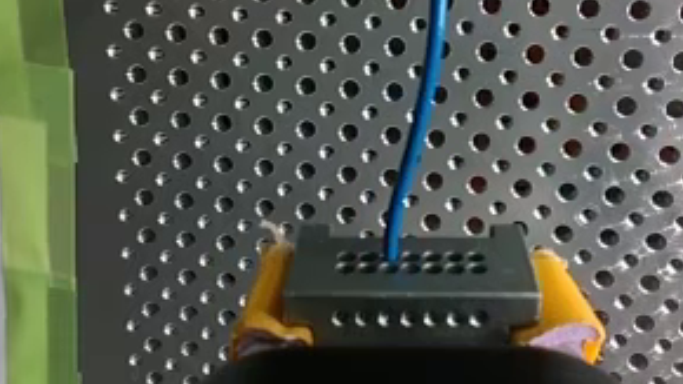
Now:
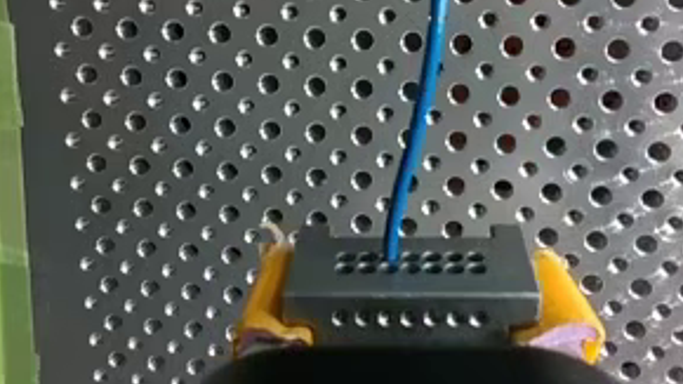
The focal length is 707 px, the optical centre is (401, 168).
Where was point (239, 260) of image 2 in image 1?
hidden
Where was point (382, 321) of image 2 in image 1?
moved
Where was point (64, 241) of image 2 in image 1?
[111, 268]
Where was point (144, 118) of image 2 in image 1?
[190, 158]
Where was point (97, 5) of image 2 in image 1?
[151, 55]
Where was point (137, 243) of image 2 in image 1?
[179, 271]
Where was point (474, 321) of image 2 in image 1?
moved
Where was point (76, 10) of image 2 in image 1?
[132, 59]
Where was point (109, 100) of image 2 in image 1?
[158, 140]
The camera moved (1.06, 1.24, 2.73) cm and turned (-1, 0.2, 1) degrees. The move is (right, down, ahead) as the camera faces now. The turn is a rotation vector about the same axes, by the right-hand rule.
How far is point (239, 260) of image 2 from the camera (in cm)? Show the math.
Match in image 1: hidden, so can't triangulate
Depth by eye ≈ 32.4 cm
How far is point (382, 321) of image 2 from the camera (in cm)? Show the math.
Match in image 1: it moved, so can't triangulate
Depth by eye ≈ 11.0 cm
